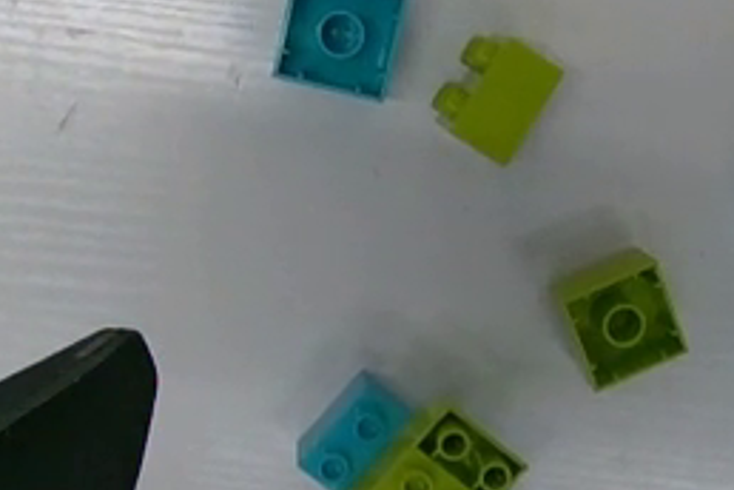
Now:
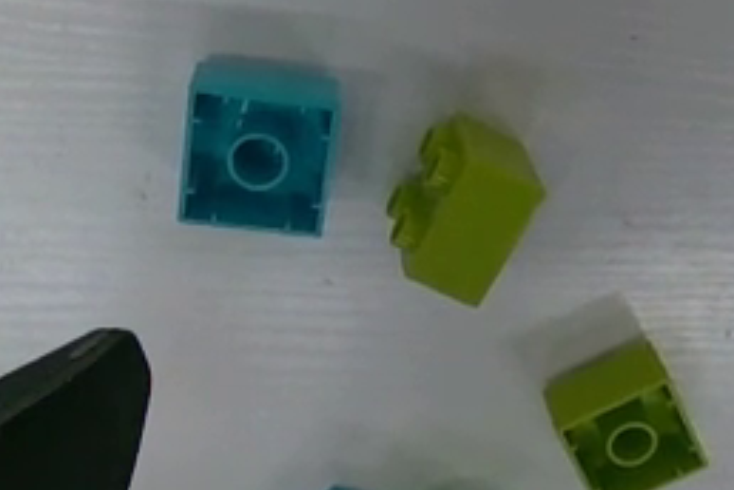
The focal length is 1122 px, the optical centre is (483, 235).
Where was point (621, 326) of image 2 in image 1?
[615, 231]
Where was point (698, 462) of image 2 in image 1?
[679, 347]
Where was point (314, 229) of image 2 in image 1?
[378, 95]
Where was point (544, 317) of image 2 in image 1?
[552, 221]
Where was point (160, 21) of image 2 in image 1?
out of view
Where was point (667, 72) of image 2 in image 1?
[655, 16]
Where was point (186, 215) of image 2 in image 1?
[280, 71]
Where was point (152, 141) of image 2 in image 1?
[250, 32]
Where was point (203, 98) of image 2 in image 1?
out of view
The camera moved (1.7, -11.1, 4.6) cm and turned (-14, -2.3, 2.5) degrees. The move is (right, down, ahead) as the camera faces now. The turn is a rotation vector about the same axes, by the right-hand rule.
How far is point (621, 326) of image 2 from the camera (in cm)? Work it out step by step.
In image 1: (615, 231)
Lens distortion: small
Corrected for the turn = (615, 231) rotated by (14, 2.3, -2.5) degrees = (660, -57)
Parallax in y = -57 − 326 = -383 px
Pixels from centre = -57 − 235 = -292 px
Depth = (focal length × move down − pixels from centre × move ahead) ÷ parallax = (1122 × (-11.1) − (-292) × 4.6) ÷ (-383) = (-12454.2 − (-1343.2)) ÷ (-383) = -11111 ÷ (-383) = 29.0 cm
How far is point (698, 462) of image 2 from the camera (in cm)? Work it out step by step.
In image 1: (679, 347)
Lens distortion: small
Corrected for the turn = (679, 347) rotated by (14, 2.3, -2.5) degrees = (726, 61)
Parallax in y = 61 − 462 = -401 px
Pixels from centre = 61 − 235 = -174 px
Depth = (focal length × move down − pixels from centre × move ahead) ÷ parallax = (1122 × (-11.1) − (-174) × 4.6) ÷ (-401) = (-12454.2 − (-800.4)) ÷ (-401) = -11653.8 ÷ (-401) = 29.1 cm
